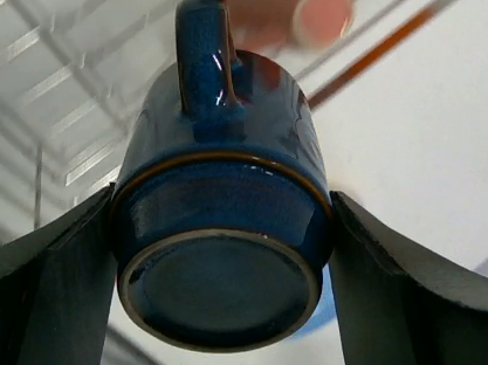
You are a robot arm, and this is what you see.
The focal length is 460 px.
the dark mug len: 9.3 cm
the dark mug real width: 5.6 cm
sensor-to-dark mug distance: 10.4 cm
